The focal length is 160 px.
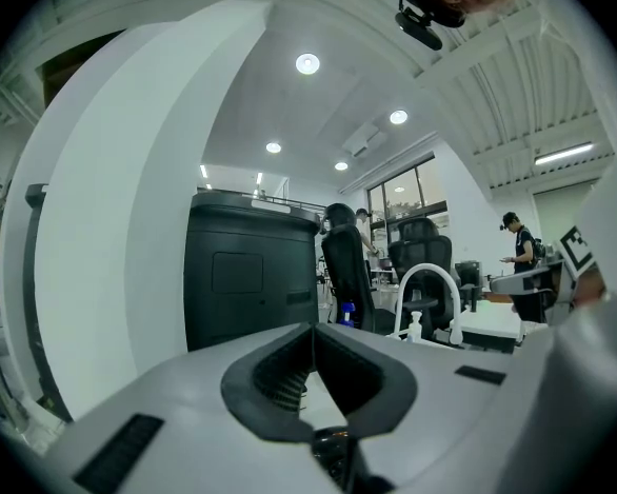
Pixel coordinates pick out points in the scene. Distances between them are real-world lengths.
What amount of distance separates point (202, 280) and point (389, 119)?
19.329 feet

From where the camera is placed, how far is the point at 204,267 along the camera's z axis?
0.422 meters

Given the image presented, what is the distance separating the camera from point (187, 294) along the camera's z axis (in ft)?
1.282

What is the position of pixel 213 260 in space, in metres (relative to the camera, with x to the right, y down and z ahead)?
(-0.284, 0.042, 0.434)

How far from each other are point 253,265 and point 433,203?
6.040 m

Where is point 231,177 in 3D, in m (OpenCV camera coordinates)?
(-3.046, -2.717, 5.581)

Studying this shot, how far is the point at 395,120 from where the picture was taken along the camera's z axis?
365.7 cm

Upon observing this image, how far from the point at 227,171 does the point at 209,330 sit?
21.849ft

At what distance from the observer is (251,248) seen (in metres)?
0.497

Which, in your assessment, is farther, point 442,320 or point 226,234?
point 442,320

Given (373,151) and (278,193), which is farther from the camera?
(278,193)

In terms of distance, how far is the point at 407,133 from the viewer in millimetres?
4017

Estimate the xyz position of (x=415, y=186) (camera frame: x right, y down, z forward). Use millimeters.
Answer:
(3897, -2182, 4916)

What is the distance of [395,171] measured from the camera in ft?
17.119

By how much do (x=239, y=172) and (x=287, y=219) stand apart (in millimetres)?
6405

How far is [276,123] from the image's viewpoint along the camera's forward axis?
4.201 m

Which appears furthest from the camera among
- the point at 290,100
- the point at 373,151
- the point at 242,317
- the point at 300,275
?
the point at 373,151

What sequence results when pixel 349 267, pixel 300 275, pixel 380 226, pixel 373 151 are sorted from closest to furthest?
1. pixel 300 275
2. pixel 349 267
3. pixel 373 151
4. pixel 380 226

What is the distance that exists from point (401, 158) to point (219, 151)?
6.806 m

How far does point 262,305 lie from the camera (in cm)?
49.2

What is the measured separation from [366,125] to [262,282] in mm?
5702

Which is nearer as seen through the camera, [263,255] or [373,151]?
[263,255]

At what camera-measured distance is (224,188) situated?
221.78 inches
